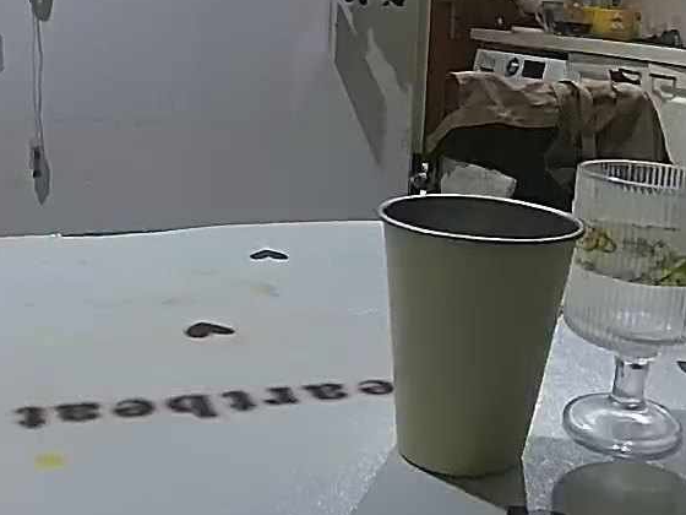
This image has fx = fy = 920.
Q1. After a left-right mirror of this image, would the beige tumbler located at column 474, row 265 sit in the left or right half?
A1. left

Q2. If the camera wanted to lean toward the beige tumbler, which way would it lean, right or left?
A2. right

